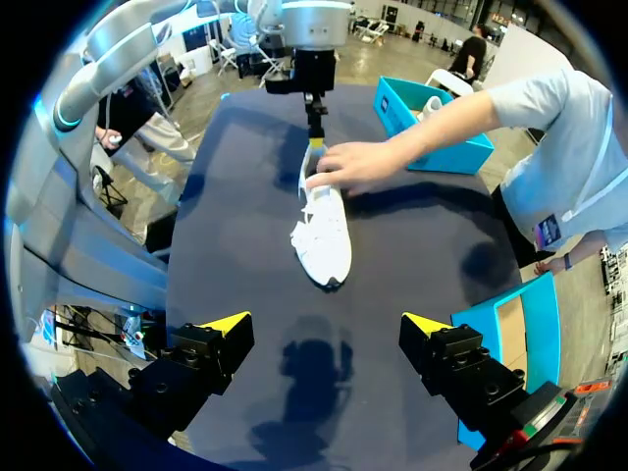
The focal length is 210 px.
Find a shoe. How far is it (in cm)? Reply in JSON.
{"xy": [321, 242], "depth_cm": 36.3}
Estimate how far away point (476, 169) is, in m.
0.54
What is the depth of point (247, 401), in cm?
29.4
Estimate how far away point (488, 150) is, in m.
0.45
